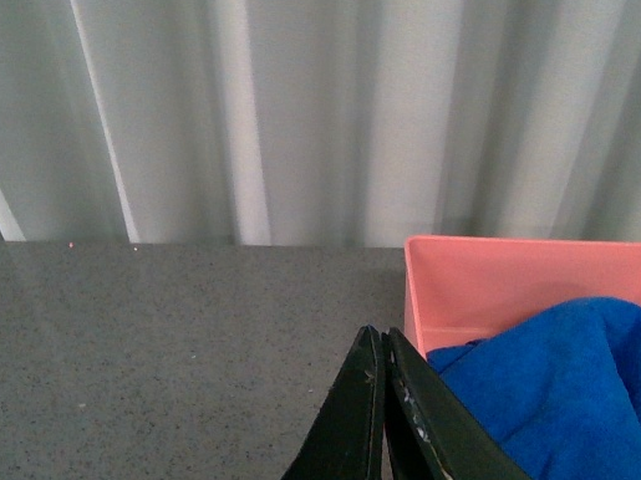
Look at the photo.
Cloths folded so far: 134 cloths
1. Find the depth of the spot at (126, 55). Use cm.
50.2
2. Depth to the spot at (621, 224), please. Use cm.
61.6
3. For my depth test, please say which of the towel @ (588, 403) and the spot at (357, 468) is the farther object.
towel @ (588, 403)
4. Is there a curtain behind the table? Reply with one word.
Yes
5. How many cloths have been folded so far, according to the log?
So far, 134 cloths have been folded.
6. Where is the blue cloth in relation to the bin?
Inside the bin
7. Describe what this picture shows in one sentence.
A dark gripper points toward a speckled grey surface with a pinkish-orange bin holding a blue cloth on the right and a pale curtain behind.
